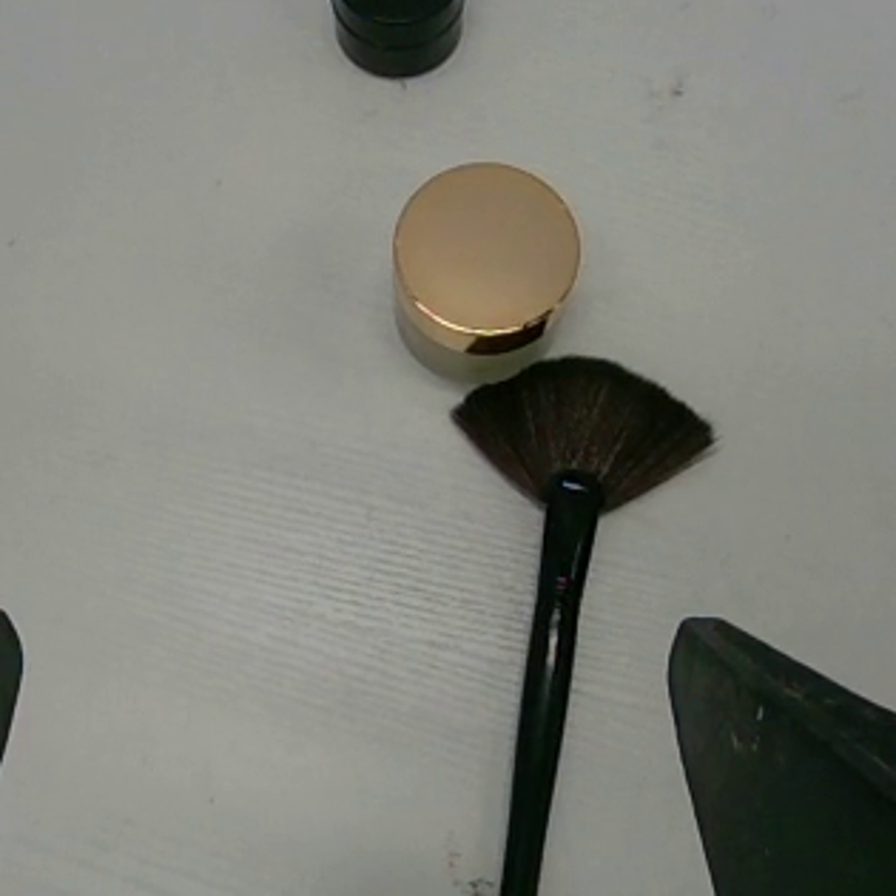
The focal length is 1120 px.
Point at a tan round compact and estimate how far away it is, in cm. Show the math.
Position in the image: (487, 237)
Endpoints: (486, 163), (486, 379)
Apparent size = 379 - 163 = 216 px
Physical size: about 6.5 cm
Depth = focal length * physical size / apparent size = 1120 * 6.5 / 216 = 33.7 cm
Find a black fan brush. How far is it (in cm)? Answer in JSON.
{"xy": [581, 433], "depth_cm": 34.8}
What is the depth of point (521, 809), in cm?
32.6
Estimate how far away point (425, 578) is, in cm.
34.9
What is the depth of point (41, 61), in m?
0.391
